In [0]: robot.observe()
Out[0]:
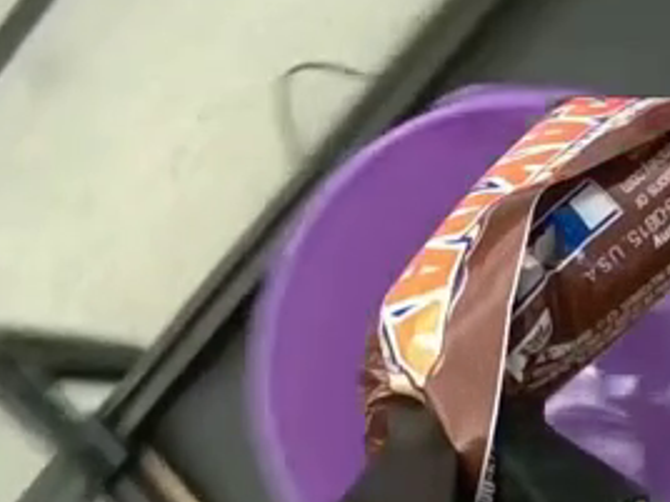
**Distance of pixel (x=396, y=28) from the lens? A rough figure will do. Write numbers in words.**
one thousand three hundred ten millimetres

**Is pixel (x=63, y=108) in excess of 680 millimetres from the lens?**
yep

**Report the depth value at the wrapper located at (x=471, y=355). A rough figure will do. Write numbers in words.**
ninety-five millimetres

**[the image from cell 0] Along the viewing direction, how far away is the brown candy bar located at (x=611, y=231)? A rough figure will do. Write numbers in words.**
one hundred three millimetres

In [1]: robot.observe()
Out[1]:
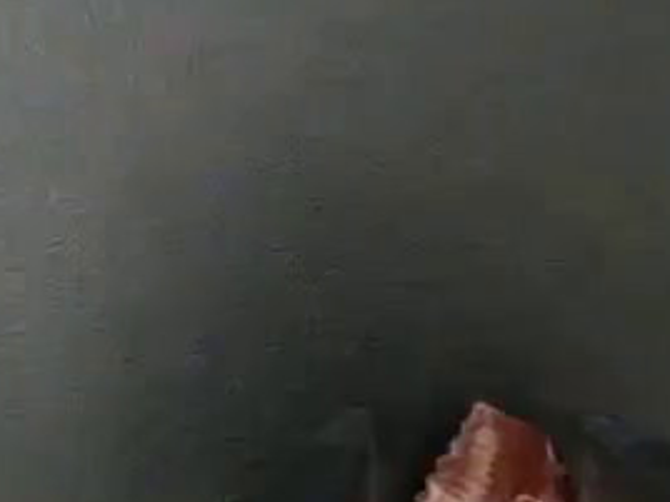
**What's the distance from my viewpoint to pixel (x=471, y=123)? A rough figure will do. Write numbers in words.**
one hundred seven millimetres

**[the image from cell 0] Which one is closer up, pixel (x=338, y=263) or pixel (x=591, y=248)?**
pixel (x=591, y=248)

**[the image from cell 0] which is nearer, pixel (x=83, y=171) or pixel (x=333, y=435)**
pixel (x=333, y=435)

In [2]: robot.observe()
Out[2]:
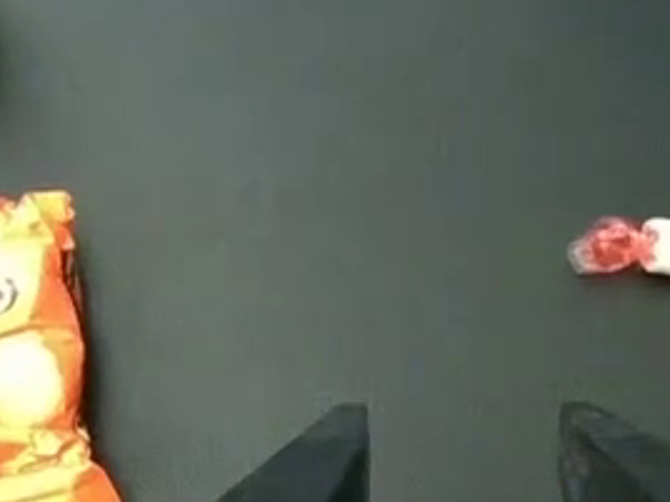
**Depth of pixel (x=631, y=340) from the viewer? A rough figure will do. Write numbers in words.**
one hundred seventy-four millimetres

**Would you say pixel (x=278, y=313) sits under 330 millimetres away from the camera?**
yep

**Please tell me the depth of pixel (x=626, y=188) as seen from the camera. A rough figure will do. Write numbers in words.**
one hundred ninety-four millimetres

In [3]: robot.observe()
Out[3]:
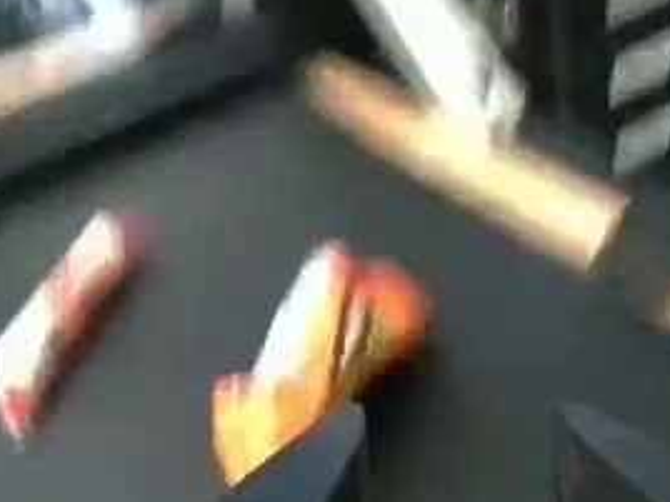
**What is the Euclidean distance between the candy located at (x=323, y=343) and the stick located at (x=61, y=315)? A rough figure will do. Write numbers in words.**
one hundred three millimetres

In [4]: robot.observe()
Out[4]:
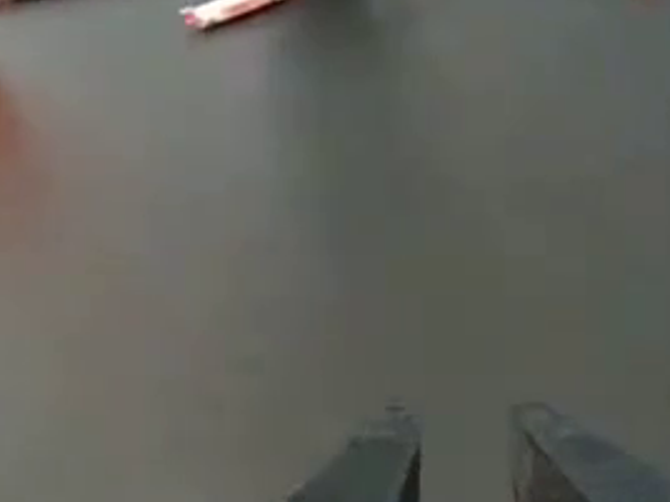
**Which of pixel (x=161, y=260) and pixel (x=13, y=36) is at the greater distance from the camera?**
pixel (x=13, y=36)

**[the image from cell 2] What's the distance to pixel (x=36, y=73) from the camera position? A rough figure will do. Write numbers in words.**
two hundred seven millimetres

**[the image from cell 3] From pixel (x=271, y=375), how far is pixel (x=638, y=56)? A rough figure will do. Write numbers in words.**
three hundred forty-one millimetres

